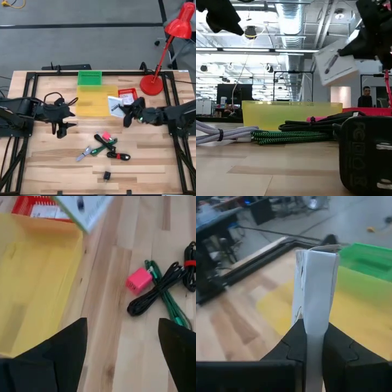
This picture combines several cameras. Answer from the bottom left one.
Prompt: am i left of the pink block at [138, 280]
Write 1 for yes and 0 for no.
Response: 1

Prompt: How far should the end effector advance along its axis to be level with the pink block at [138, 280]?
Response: About 225 mm

